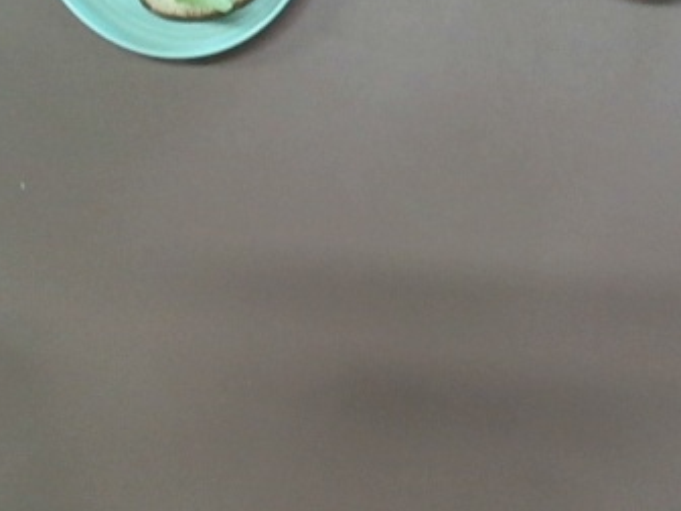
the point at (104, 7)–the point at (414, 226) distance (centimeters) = 26.7
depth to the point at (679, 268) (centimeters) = 54.2
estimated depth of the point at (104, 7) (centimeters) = 57.9
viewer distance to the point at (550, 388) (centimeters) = 57.6
